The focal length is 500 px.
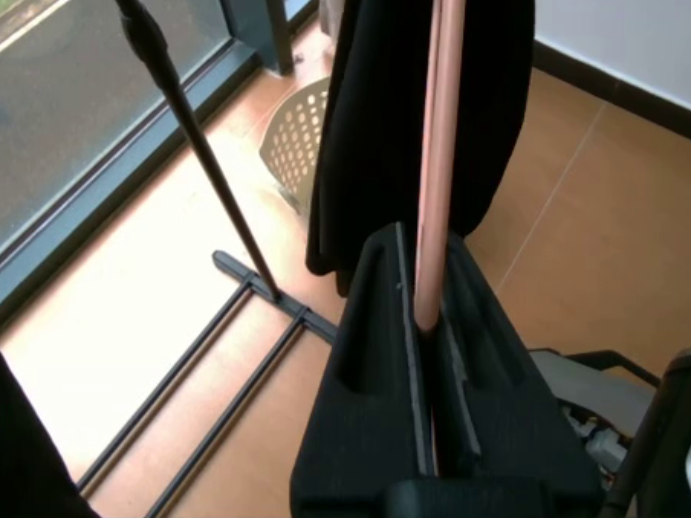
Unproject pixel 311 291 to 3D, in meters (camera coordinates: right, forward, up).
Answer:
(-0.082, 1.223, -0.079)

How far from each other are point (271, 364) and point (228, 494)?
283 millimetres

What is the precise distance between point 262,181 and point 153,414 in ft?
2.095

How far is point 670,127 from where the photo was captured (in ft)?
4.537

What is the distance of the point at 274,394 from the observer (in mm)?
1127

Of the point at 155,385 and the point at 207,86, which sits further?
the point at 207,86

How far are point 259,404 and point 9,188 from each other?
765mm

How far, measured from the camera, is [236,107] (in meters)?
1.474

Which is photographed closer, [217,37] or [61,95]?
[61,95]

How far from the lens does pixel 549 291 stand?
1194 mm

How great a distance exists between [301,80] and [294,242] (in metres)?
0.541

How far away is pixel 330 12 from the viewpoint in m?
1.403

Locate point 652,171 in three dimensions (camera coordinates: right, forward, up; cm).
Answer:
(85.4, 132.8, 24.3)

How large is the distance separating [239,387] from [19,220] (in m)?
0.689

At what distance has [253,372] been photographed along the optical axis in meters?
1.149

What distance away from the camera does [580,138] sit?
1383 millimetres

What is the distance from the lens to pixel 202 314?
121.5 centimetres

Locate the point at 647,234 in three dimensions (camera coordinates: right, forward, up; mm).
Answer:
(790, 1247, 64)

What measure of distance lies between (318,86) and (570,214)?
730 millimetres

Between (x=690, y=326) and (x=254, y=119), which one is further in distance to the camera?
(x=254, y=119)

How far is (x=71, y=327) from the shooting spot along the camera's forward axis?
122.3 centimetres
